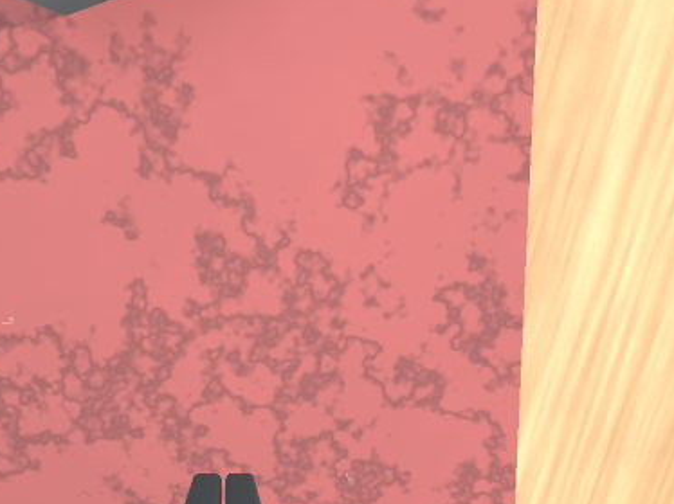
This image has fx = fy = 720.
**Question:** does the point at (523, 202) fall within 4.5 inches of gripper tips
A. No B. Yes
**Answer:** A

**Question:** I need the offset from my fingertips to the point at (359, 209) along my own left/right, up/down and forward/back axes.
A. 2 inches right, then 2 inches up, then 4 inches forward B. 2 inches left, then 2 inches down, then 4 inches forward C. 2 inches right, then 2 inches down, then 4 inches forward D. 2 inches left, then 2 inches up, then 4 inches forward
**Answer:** A

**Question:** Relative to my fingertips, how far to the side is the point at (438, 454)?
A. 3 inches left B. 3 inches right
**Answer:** B

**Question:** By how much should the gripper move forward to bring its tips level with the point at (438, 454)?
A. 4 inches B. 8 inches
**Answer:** A

